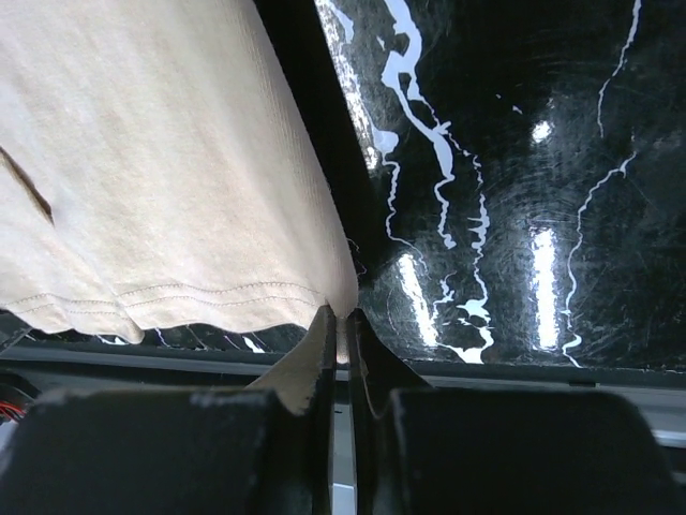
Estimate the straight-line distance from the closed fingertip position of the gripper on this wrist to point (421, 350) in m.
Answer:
0.044

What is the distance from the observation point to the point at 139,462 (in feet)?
0.100

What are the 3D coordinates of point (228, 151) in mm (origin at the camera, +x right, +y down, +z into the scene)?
(-34, -32, 122)

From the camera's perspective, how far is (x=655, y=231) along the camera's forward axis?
10.8cm

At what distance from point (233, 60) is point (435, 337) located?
0.388 ft

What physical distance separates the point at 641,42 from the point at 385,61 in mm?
51

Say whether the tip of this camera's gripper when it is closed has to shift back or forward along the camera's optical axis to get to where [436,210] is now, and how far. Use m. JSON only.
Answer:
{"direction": "back", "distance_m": 0.026}

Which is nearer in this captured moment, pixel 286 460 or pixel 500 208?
pixel 286 460

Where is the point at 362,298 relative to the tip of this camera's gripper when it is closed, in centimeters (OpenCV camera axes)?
(0.8, -0.5, 1.1)

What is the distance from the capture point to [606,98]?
0.090 m

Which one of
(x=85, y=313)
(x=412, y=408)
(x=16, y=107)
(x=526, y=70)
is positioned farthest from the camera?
(x=85, y=313)

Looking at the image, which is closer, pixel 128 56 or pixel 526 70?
pixel 526 70

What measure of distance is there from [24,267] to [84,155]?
104 millimetres

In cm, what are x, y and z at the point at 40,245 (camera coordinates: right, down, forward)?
(-13.7, -0.8, 18.5)

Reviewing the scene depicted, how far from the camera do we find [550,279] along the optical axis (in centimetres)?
12.9

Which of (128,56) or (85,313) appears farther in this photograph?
(85,313)

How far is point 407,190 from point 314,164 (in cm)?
2.7

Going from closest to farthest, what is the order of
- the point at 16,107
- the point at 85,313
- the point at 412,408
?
the point at 412,408 < the point at 16,107 < the point at 85,313

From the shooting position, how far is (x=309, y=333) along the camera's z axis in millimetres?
117

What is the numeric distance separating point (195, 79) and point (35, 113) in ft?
0.206

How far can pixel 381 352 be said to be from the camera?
0.101m

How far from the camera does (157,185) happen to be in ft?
0.459

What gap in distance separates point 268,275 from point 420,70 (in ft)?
0.291

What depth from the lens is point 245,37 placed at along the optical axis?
95 mm

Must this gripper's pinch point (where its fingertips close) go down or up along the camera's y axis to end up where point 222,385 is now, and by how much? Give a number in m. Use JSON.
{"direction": "down", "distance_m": 0.056}

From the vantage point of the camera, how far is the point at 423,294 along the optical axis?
0.489 feet

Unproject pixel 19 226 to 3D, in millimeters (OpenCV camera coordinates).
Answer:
(-141, -15, 179)
